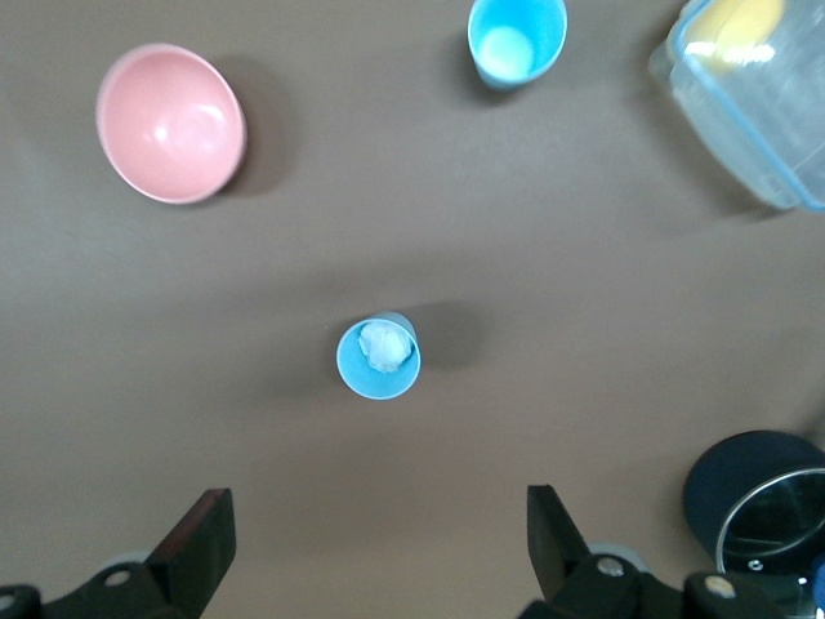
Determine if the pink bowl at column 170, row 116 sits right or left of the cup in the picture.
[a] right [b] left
[b] left
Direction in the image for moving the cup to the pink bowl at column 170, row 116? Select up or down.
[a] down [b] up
[b] up
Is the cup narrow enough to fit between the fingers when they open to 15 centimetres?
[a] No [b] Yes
[b] Yes
